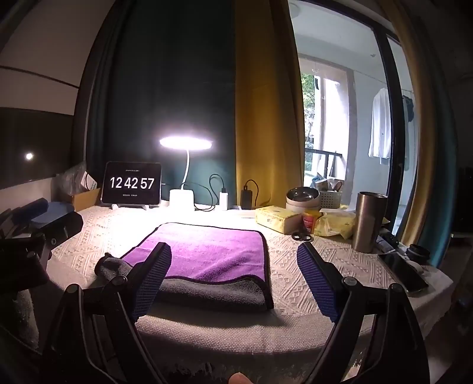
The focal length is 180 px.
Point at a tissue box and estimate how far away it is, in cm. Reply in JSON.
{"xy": [283, 220], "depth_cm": 50.7}
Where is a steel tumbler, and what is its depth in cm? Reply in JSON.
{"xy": [370, 203], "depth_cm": 35.1}
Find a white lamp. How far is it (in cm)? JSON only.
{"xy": [181, 199], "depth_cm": 66.4}
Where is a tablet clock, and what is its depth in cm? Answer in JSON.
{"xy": [129, 183], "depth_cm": 63.9}
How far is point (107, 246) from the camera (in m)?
0.340
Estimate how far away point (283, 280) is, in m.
0.299
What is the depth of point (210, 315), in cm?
21.1
